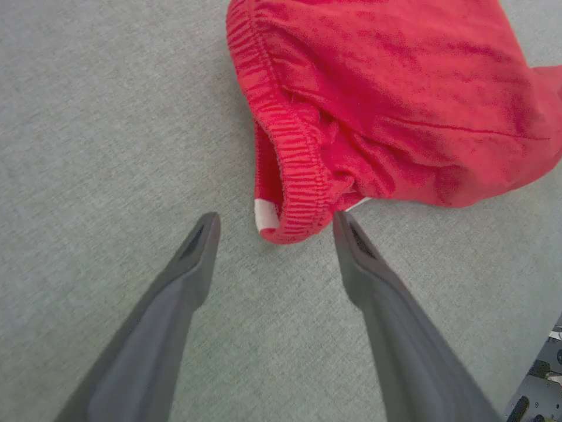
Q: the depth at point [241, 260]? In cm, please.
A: Approximately 14.7 centimeters.
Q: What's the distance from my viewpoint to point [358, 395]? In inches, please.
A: Close to 6.2 inches.
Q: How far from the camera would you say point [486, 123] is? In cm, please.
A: Roughly 13.8 centimeters.
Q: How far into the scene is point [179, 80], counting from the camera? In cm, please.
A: Depth: 15.6 centimeters.
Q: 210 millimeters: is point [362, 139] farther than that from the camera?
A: No.
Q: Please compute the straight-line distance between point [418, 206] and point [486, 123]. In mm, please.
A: That's roughly 62 millimeters.
